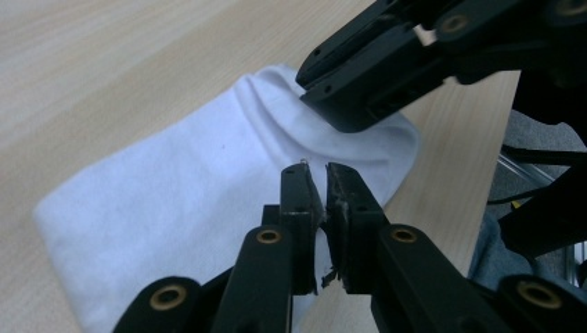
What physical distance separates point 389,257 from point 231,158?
94 mm

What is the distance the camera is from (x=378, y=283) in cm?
6.9

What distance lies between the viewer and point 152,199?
12.1 cm

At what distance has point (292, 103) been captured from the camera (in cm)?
15.6

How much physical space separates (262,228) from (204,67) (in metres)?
0.115

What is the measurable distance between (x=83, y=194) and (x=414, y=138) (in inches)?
6.36

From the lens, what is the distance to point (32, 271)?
10.0 cm

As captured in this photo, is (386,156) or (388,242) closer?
(388,242)

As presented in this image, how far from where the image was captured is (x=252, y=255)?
63mm

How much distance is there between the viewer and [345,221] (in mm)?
76

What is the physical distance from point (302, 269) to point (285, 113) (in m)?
0.092

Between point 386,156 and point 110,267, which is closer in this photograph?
point 110,267

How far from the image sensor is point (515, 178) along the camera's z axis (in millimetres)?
1134

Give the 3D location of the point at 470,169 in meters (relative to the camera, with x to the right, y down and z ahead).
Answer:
(0.105, 0.002, 0.178)

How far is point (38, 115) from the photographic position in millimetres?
122

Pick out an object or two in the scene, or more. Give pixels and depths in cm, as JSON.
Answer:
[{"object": "sock", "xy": [180, 188], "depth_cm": 12.6}]

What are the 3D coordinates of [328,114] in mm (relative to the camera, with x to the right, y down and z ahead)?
(12, -17, 99)

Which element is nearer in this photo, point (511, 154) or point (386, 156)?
point (386, 156)
